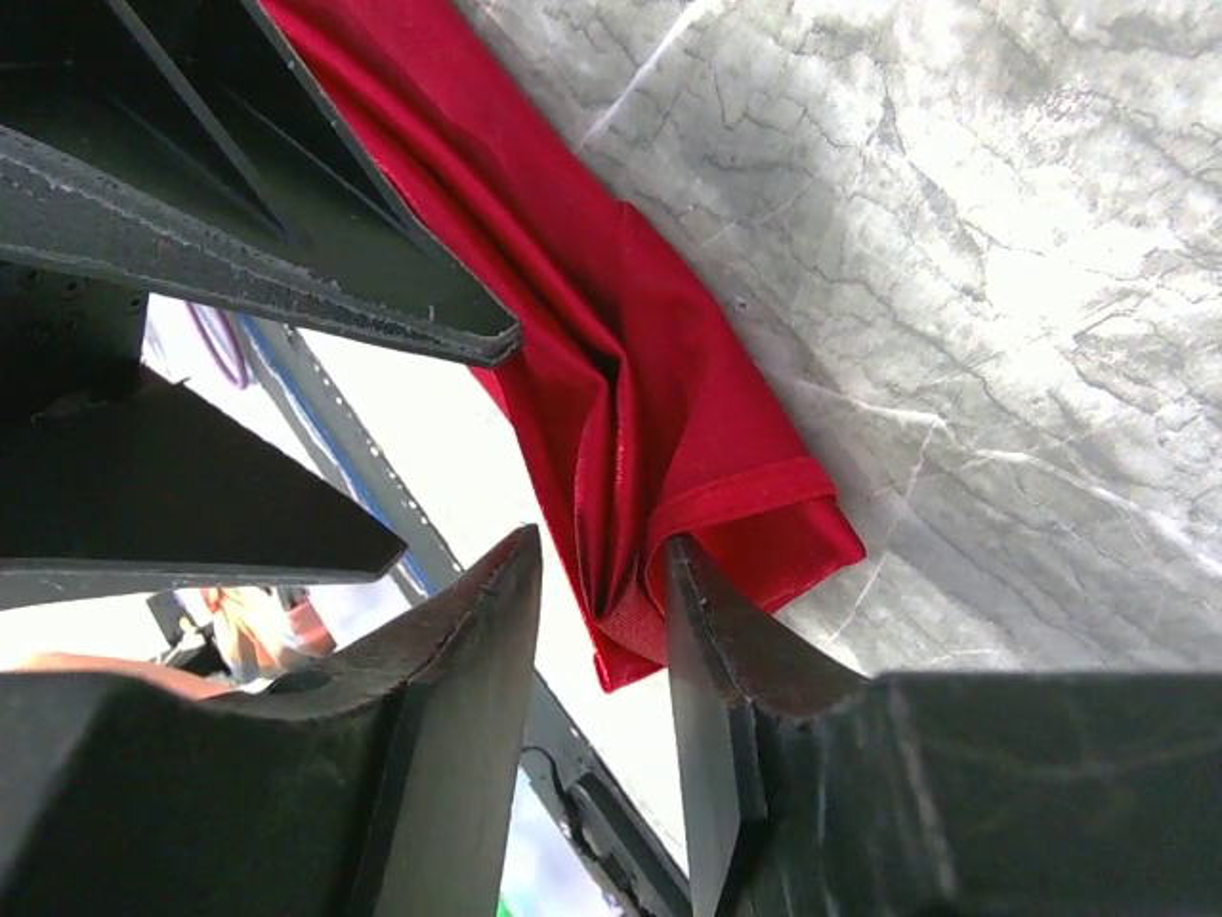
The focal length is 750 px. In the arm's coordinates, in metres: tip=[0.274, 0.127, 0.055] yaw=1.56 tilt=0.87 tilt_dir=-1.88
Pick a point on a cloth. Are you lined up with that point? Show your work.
Cloth: at (655, 438)
Going straight down, the gripper lands at: (626, 530)
Gap right in the picture ≈ -0.008 m (measured parallel to the ground, though from here the point appears right of the landing spot)
Gap up in the picture ≈ 0.012 m
Picture right, in the arm's axes = (cos(yaw), sin(yaw)) = (cos(1.56), sin(1.56)) = (0.011, 1.000)
Picture up, in the arm's axes = (-sin(yaw), cos(yaw)) = (-1.000, 0.011)
Move = gap right · picture right + gap up · picture up = -0.008 · (0.011, 1.000) + 0.012 · (-1.000, 0.011) = (-0.012, -0.008) m
New position = tip + move = (0.274, 0.127) + (-0.012, -0.008) = (0.262, 0.119) m
Length of the move = √((-0.012)² + (-0.008)²) = 0.014 m
Lined up (within 0.02 m)? 0.014 < 0.02, so yes
